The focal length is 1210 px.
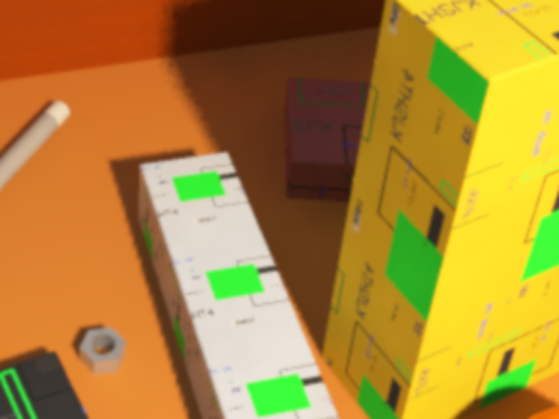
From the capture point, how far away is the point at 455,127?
44.1cm

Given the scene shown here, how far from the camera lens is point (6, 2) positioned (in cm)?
68.7

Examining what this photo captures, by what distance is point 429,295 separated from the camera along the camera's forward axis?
1.620 feet

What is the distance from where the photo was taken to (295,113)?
684 mm

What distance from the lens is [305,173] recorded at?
662 mm

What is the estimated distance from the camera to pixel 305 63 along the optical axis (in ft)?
2.510

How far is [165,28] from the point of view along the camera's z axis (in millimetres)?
740
